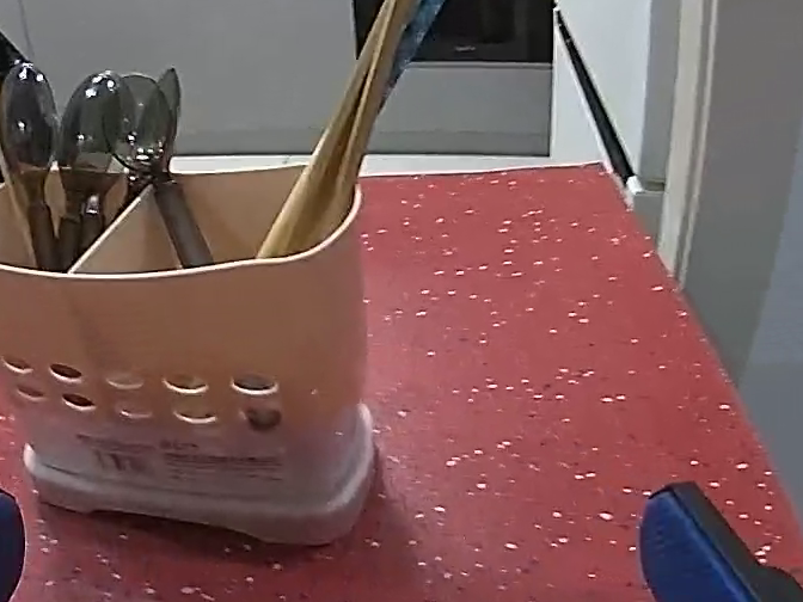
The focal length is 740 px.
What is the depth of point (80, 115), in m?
0.29
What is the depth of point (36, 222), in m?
0.29
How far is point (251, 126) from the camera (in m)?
2.09
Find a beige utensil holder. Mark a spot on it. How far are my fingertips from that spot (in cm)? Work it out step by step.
Where the fingertips would meet: pixel (335, 486), depth ≈ 12.9 cm
Beige utensil holder: pixel (166, 392), depth ≈ 25.1 cm
Forward = object depth - fingertip depth = 25.1 - 12.9 = 12.2 cm
Right of the fingertips ≈ -5.8 cm
Down from the fingertips ≈ 0.1 cm
Total distance = sqrt(forward^2 + right^2 + down^2) = sqrt(12.2^2 + (-5.8)^2 + 0.1^2) = 13.5 cm
